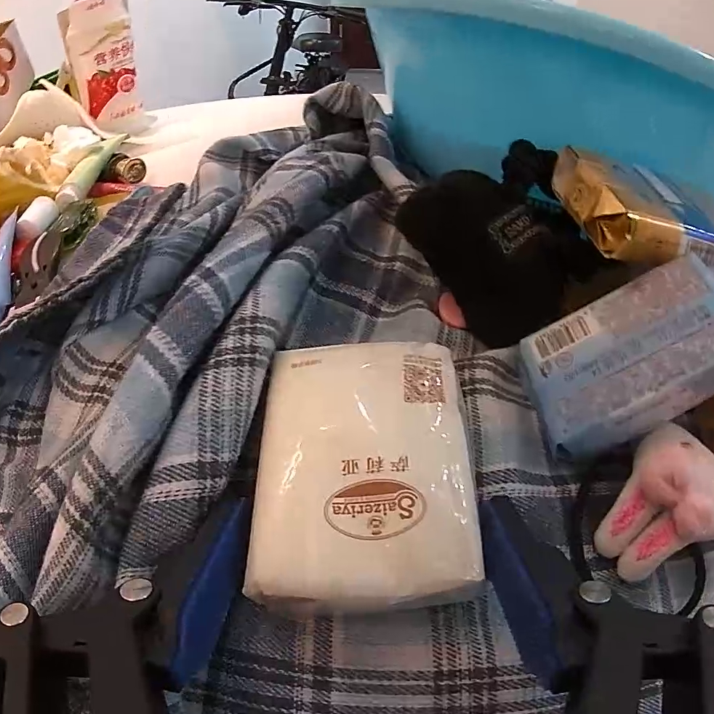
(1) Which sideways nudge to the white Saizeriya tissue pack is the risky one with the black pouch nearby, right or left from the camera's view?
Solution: Right
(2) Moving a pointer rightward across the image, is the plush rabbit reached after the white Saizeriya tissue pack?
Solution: Yes
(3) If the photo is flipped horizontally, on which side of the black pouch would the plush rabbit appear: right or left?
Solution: Left
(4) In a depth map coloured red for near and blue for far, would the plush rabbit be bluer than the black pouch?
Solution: No
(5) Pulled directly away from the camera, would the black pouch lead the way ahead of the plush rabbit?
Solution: Yes
